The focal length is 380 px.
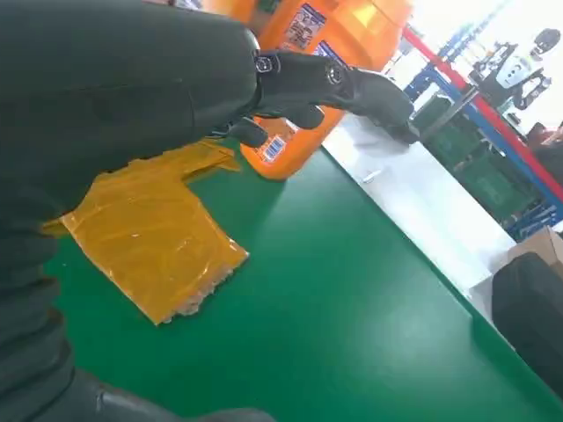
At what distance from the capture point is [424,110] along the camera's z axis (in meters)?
2.09

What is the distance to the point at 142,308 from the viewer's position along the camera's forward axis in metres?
0.29

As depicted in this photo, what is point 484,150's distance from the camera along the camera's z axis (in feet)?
6.42

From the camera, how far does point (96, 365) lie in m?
0.26
